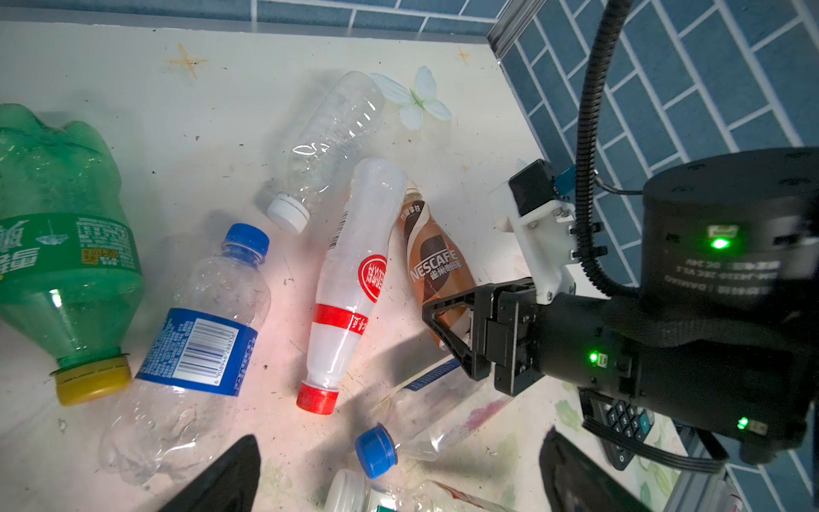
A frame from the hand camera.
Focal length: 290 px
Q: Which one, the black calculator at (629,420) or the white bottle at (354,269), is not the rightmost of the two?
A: The white bottle.
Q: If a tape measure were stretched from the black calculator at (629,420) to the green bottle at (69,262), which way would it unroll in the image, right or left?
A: Left.
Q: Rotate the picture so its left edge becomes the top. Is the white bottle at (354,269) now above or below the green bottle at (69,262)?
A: Below.
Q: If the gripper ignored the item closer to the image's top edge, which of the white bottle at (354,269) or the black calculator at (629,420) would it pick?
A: The black calculator.
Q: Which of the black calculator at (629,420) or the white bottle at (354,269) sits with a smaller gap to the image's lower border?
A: The black calculator.
